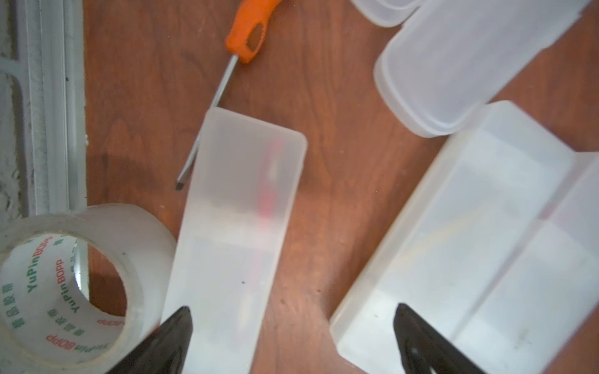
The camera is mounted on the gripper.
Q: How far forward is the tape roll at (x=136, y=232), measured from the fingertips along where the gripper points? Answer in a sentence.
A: Looking down the gripper's axis, the fingertips are behind the tape roll at (x=136, y=232) by 2.3 inches.
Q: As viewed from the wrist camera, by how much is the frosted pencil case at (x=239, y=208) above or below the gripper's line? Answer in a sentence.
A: According to the wrist camera, the frosted pencil case at (x=239, y=208) sits relative to the claw's center line at 0.6 inches up.
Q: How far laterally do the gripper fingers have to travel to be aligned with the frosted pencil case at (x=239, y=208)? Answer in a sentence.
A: The left/right displacement of the frosted pencil case at (x=239, y=208) relative to the tool tip is 1.5 inches to the left.
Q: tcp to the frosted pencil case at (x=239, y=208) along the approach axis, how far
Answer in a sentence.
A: The forward offset of the frosted pencil case at (x=239, y=208) from the gripper's fingertips along the gripper's pointing direction is 2.5 inches.
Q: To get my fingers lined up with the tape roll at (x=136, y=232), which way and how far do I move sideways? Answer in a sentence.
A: The off-center distance of the tape roll at (x=136, y=232) from the gripper centerline is 4.4 inches to the left.
